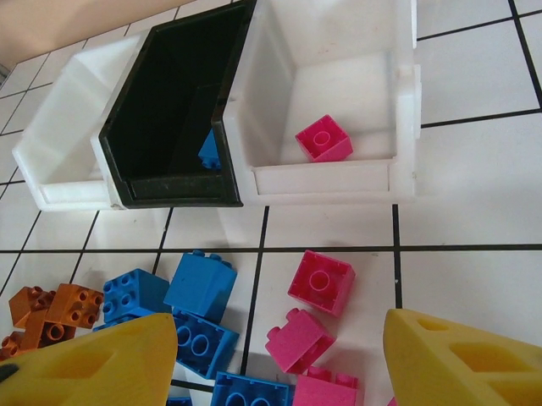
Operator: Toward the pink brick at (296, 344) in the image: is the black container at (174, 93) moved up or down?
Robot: Down.
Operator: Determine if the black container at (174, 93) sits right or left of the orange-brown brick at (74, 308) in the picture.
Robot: Right.
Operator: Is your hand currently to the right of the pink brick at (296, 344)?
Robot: Nope.
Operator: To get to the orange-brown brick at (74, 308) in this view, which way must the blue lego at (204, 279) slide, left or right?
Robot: Left.
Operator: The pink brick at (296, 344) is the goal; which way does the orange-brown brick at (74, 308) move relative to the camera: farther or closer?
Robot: Closer.
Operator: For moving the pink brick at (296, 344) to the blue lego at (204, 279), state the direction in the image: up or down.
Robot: Up.
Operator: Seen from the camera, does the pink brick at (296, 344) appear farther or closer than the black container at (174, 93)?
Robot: Closer.
